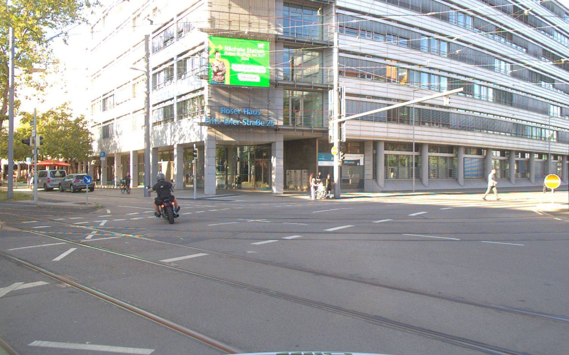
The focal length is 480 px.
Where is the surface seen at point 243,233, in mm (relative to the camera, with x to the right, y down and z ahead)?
(-1162, 1420, 12097)

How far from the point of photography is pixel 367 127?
130 ft

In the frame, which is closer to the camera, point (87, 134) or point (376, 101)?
point (376, 101)

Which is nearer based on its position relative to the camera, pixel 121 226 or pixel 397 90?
pixel 121 226

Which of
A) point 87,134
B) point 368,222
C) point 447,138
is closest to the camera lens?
point 368,222

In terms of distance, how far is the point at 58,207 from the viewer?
2150 cm

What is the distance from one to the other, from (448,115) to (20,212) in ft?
126

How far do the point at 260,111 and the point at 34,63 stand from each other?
50.7 feet

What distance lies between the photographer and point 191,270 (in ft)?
24.2

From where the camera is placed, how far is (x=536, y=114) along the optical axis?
59.9 meters

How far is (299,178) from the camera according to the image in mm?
41606

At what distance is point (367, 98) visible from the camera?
3970cm

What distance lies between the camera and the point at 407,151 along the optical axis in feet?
145

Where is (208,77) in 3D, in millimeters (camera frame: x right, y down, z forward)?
(-5815, -6681, 34522)

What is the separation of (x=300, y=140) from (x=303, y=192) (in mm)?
5742

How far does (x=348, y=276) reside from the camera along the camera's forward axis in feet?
22.4

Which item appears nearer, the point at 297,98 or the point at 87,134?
the point at 297,98

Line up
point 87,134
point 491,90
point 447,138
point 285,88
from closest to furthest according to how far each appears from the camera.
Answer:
point 285,88 < point 447,138 < point 491,90 < point 87,134

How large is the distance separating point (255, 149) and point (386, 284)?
36.1 m

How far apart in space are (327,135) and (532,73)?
3540 cm

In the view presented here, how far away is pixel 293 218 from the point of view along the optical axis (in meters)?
16.1

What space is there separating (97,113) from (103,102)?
343 centimetres

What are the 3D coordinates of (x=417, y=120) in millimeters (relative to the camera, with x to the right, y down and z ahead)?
(11684, -4687, 43736)
